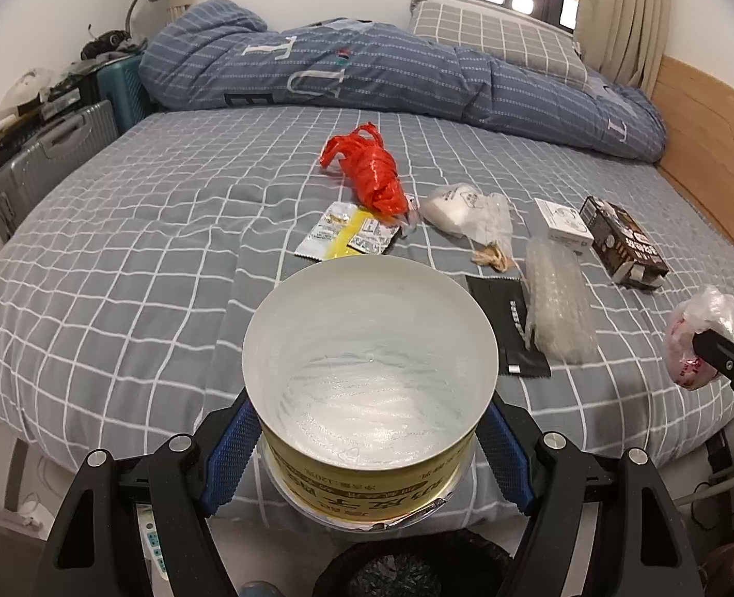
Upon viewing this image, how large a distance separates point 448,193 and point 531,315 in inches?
7.07

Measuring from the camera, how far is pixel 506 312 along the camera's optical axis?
267 mm

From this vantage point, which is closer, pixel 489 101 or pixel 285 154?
pixel 285 154

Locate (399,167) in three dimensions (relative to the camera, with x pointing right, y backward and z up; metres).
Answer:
(0.052, -0.476, 0.209)

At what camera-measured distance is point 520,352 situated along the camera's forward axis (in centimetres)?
23.2

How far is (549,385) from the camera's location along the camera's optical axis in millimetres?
212

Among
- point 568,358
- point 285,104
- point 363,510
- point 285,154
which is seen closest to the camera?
point 363,510

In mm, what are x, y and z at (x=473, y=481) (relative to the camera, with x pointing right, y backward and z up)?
(71, -179, -122)

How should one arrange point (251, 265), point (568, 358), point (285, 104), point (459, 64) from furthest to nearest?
point (285, 104) → point (459, 64) → point (251, 265) → point (568, 358)

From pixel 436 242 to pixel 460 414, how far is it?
290 mm

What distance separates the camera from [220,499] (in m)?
0.061

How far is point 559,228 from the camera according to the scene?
1.041 ft

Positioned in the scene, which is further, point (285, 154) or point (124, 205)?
point (285, 154)

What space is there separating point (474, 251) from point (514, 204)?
166mm

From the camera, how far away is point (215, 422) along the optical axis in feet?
0.253

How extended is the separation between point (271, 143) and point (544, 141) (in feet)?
2.551

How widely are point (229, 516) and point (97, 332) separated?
0.195 metres

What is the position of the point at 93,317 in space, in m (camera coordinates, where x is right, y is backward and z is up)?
(-0.258, -0.217, -0.017)

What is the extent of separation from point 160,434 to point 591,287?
44.5cm

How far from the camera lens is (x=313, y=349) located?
0.245ft

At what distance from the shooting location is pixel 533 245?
293 mm

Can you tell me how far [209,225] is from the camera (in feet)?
1.070

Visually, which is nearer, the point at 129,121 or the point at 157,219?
the point at 157,219
